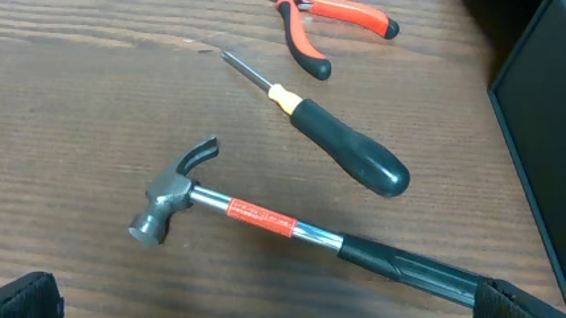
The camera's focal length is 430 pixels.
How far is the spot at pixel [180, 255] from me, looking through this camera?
Roughly 21.0 cm from the viewpoint.

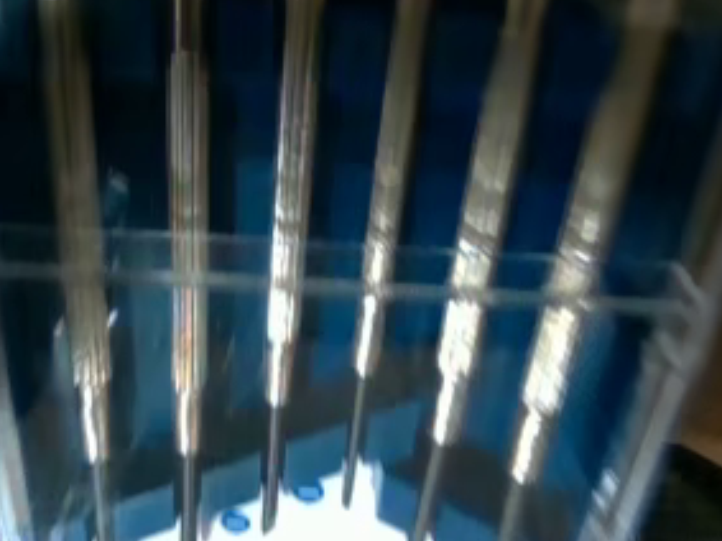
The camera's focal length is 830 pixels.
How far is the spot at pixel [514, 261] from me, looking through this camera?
Roughly 9.4 cm from the viewpoint.

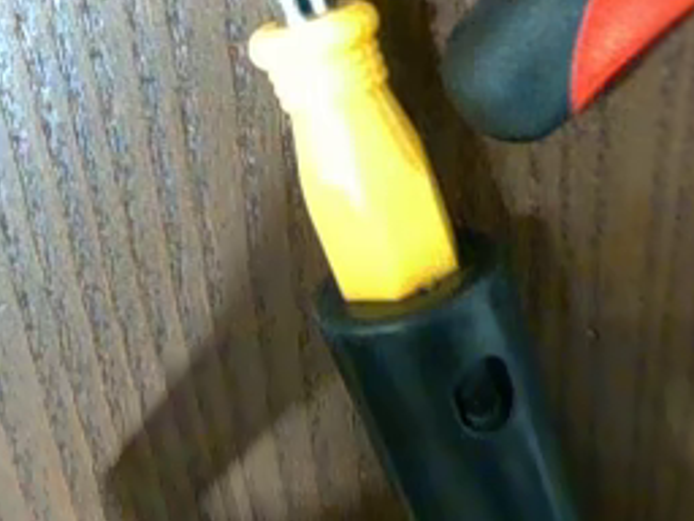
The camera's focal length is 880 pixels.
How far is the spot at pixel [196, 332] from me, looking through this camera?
Roughly 9.5 cm from the viewpoint.

